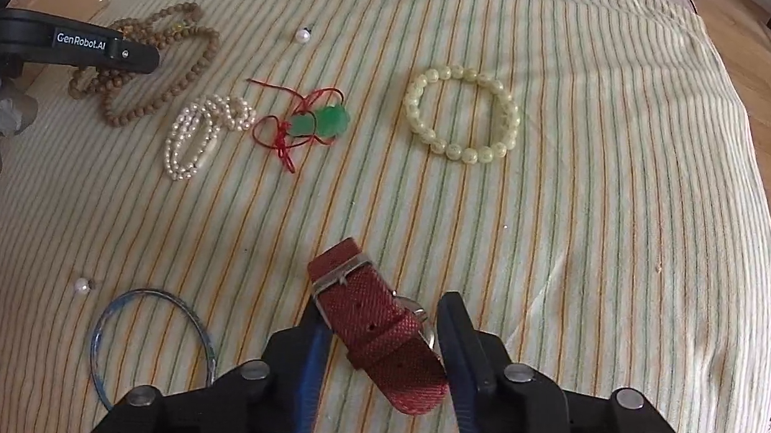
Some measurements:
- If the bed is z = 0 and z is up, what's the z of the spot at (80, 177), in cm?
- 0.0 centimeters
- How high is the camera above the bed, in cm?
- 15.4 centimeters
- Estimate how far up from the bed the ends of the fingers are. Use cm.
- 2.2 centimeters
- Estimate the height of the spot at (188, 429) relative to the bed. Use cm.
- 8.0 centimeters
